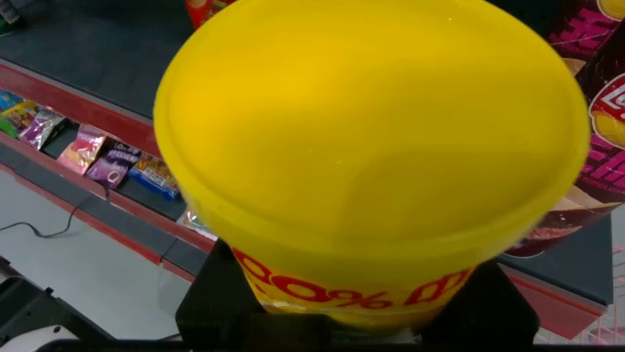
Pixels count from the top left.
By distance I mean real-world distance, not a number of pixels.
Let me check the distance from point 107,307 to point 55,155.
roughly 0.570 m
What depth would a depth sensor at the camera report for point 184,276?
roughly 1.128 m
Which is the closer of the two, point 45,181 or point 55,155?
point 55,155
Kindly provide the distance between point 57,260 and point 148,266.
roughly 0.379 m
